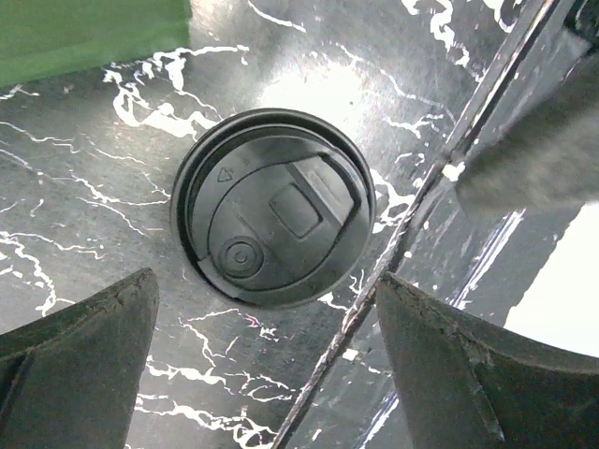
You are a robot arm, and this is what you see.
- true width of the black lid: 8.2 centimetres
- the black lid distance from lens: 15.8 centimetres
